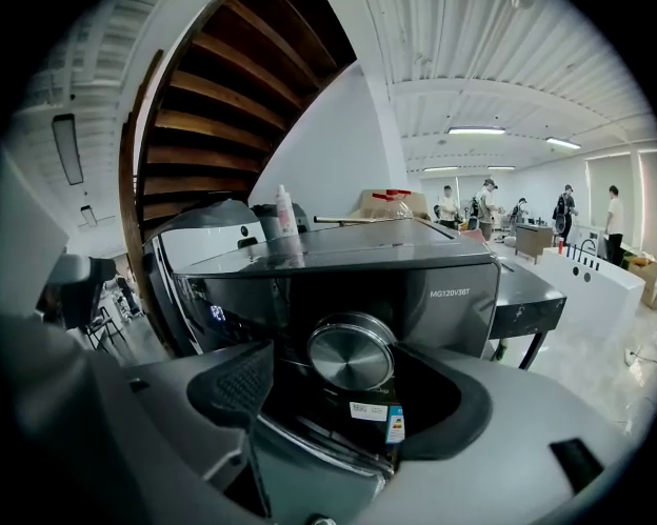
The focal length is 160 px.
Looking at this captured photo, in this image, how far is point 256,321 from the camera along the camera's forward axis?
0.419ft

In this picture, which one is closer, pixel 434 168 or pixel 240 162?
pixel 240 162

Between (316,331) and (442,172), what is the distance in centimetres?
695.3

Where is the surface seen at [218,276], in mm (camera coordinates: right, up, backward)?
(-105, -13, -135)

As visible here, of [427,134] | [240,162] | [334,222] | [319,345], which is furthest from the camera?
[427,134]

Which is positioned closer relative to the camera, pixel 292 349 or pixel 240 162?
pixel 292 349

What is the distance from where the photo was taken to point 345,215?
5.193 feet

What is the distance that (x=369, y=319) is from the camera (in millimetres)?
101

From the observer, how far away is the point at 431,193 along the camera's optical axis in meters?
5.290

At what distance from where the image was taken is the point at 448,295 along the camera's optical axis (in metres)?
0.086

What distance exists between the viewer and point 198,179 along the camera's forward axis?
117.6 cm

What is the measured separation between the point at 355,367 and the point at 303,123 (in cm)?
195.5

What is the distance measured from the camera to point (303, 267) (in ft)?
0.422

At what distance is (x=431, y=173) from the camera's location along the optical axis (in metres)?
4.976

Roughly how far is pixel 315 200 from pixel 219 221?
3.802 ft

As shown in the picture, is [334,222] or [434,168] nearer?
[334,222]

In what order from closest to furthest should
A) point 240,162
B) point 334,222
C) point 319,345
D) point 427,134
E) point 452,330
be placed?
point 452,330 → point 319,345 → point 334,222 → point 240,162 → point 427,134

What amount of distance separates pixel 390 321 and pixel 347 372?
5.2 cm

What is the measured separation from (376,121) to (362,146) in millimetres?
285

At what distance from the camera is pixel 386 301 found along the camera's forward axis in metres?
0.100

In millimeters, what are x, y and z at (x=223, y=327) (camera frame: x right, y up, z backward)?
(-115, -71, -149)

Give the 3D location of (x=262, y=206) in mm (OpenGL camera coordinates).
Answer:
(-533, 454, -1201)

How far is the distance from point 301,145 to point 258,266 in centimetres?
178.3
